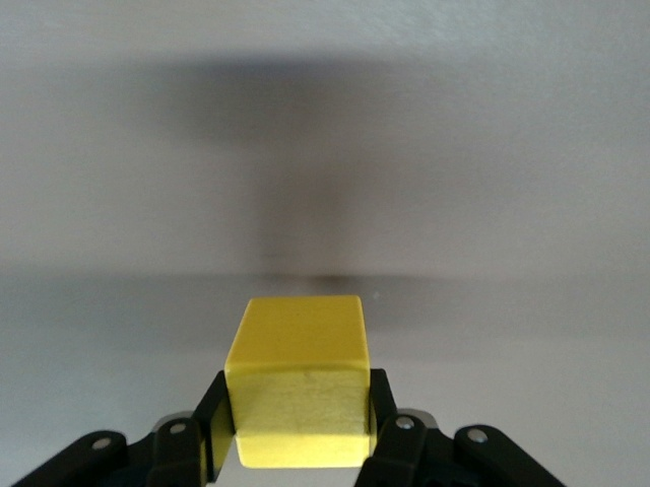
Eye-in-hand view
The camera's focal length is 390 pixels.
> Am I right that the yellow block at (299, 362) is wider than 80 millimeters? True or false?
false
